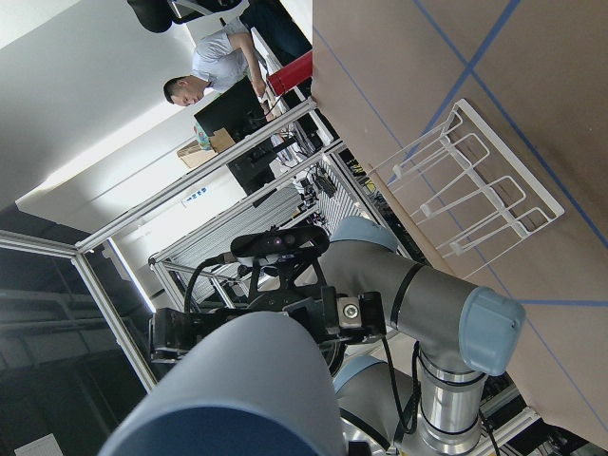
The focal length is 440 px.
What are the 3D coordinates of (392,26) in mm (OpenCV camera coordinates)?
(150, -338, 740)

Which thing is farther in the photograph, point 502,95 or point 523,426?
point 523,426

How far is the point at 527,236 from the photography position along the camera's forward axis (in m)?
0.73

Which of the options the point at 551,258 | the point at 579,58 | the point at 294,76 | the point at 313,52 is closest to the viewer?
the point at 579,58

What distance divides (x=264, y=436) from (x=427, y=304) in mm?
310

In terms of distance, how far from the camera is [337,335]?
13.65 inches

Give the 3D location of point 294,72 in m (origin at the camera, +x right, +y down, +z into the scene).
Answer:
(-0.027, -0.453, 1.290)

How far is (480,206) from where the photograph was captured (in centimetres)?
84.6

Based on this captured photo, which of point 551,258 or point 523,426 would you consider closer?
point 551,258

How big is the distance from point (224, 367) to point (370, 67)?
87.7 cm

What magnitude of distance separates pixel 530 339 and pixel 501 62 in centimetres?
70.2

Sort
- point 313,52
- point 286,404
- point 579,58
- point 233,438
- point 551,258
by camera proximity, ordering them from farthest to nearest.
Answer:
point 313,52
point 551,258
point 579,58
point 233,438
point 286,404

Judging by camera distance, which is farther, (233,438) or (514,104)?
(514,104)

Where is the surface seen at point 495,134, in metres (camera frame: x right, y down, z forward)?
(0.287, -0.138, 0.659)

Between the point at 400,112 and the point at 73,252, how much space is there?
45.00 inches

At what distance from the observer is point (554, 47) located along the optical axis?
470 millimetres

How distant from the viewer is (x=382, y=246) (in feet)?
1.74

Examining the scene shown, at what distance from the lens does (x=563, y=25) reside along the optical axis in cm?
44.2

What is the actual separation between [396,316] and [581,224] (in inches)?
12.80

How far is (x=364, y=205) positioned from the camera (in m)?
2.00

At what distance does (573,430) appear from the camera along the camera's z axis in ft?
3.63

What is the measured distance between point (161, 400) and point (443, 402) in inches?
18.78

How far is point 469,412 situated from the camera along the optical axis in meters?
0.54
